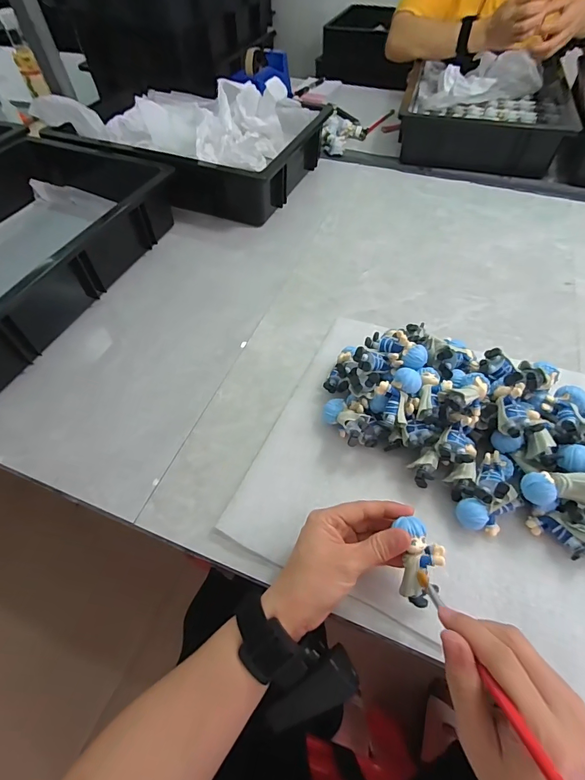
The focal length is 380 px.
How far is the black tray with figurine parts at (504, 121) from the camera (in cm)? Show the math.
Edge pixels: (400, 118), (580, 118)
Actual span: about 38.3 cm
Apparent span = 580 - 400 = 180 px
Distance = focal length * actual span / apparent span = 380 * 38.3 / 180 = 80.9 cm
